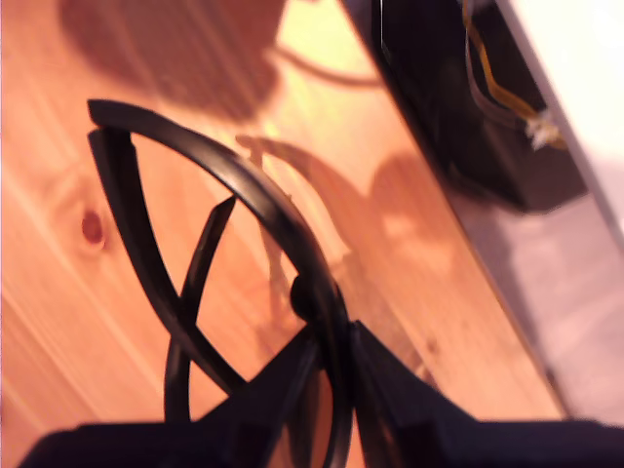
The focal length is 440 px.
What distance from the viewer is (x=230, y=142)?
0.623 ft

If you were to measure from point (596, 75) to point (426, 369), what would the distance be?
0.444ft

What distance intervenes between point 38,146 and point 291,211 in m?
0.17

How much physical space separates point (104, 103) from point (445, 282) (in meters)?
0.14

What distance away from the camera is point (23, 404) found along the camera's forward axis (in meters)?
0.26

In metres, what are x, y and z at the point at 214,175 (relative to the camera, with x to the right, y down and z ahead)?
(-0.024, -0.015, 0.101)

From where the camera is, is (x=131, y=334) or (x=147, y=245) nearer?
(x=147, y=245)

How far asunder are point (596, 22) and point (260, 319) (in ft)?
0.58

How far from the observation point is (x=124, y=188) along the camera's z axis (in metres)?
0.11

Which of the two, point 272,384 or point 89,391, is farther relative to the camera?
point 89,391

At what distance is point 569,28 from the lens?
5.72 inches

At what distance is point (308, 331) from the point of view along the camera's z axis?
0.403ft

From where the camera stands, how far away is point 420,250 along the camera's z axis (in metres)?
0.19

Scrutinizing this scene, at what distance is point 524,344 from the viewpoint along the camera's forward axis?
7.61 inches

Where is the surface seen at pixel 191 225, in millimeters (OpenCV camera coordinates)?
(-59, -6, 206)

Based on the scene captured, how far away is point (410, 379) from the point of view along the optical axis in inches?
3.70

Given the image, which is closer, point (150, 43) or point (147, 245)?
point (147, 245)

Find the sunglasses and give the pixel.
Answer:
(219, 179)
